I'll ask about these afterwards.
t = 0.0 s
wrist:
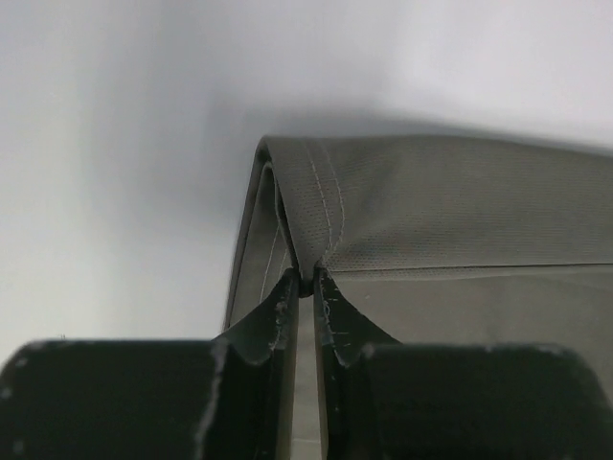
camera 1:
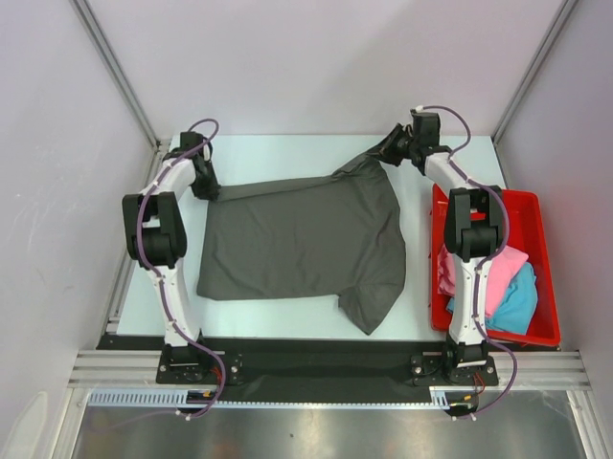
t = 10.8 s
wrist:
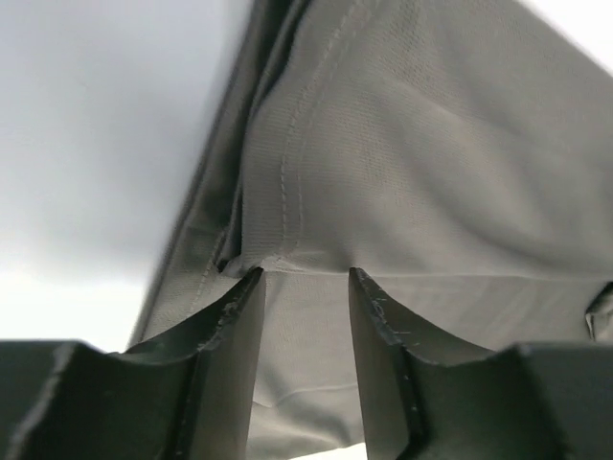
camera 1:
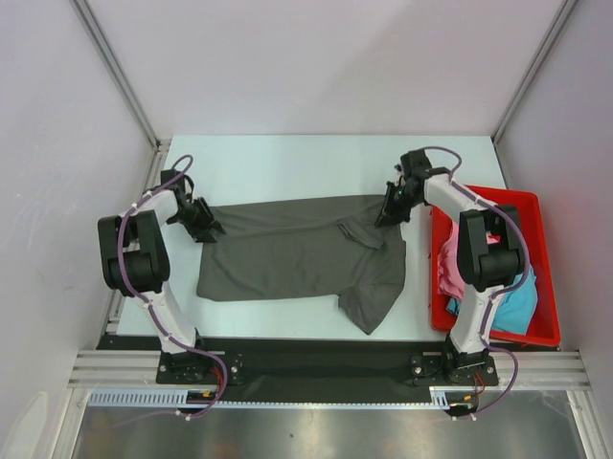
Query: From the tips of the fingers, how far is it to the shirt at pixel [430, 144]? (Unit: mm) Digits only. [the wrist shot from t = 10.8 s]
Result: 74
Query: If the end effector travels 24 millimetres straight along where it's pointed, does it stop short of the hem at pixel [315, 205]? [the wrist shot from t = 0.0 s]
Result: No
